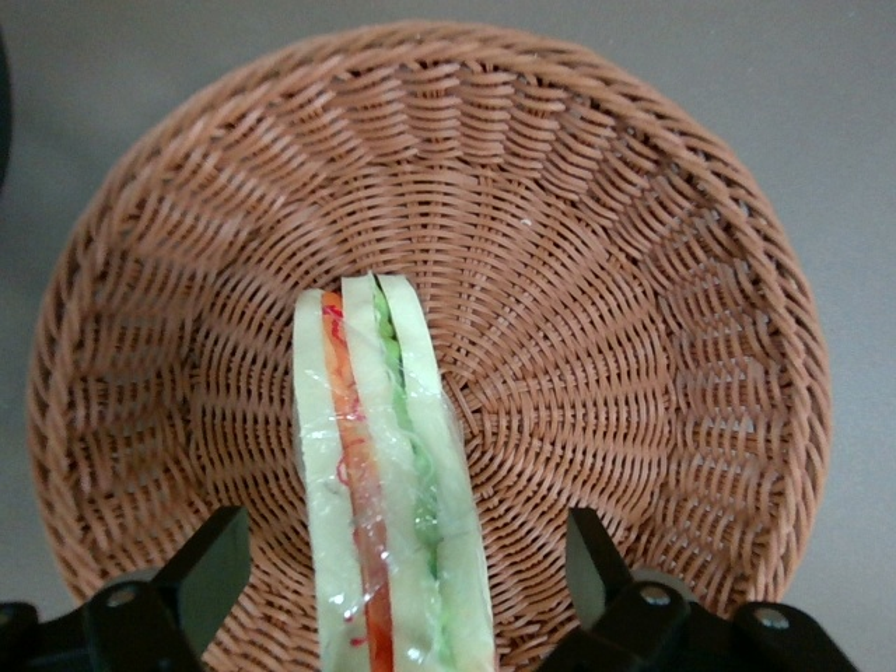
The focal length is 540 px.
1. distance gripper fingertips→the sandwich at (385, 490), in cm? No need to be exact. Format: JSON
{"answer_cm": 1}
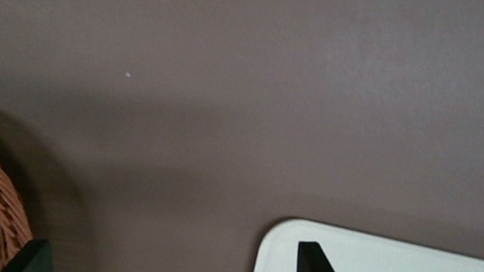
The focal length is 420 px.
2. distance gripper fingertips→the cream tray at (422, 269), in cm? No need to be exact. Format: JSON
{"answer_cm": 27}
